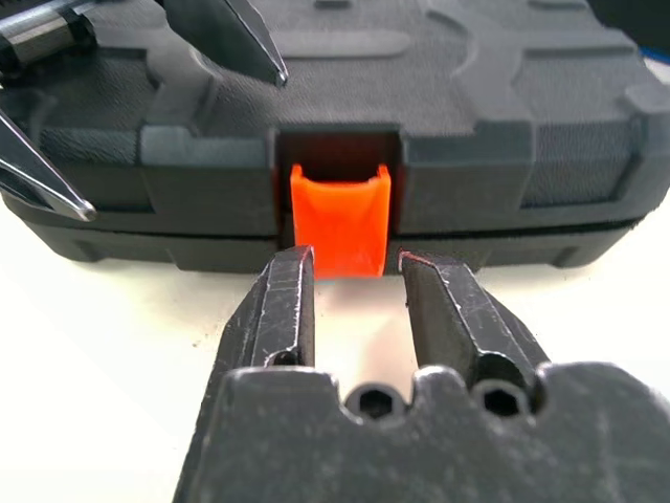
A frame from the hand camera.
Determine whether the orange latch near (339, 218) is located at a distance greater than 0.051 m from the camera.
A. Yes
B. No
A
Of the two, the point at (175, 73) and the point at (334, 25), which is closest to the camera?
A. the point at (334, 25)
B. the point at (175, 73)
B
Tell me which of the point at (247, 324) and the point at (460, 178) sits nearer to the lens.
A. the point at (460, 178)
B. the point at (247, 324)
B
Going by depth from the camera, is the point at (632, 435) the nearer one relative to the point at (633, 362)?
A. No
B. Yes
B
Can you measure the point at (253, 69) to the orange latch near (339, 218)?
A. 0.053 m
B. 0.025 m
A
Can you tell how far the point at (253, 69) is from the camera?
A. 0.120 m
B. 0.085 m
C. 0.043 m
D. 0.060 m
A
